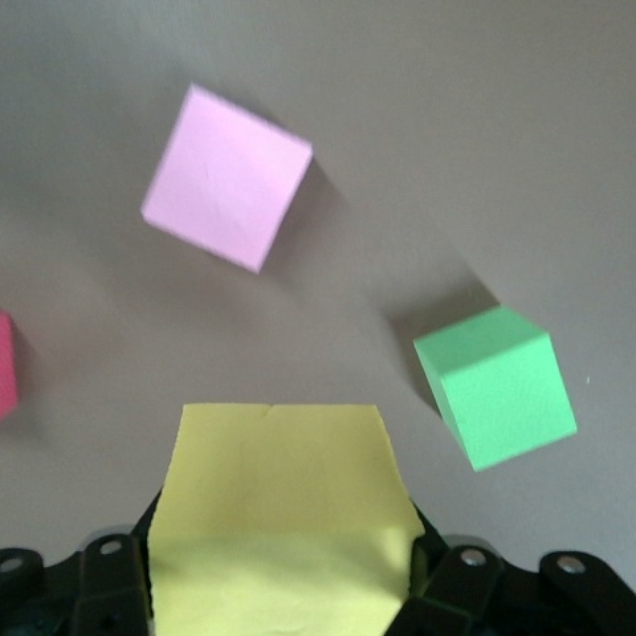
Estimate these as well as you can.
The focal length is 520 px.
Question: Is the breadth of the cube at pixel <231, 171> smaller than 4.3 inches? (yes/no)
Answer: yes

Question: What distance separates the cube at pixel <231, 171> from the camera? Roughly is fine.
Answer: 9 inches

